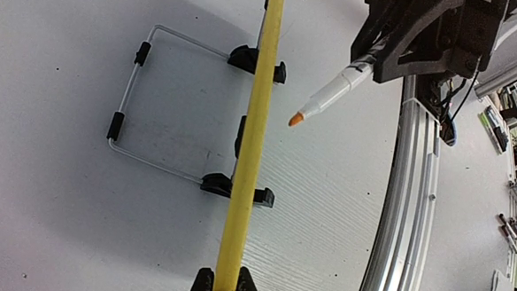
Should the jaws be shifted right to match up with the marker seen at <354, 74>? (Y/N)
Y
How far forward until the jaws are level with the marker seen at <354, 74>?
66 mm forward.
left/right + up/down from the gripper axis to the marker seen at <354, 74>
59 mm right; 52 mm up.
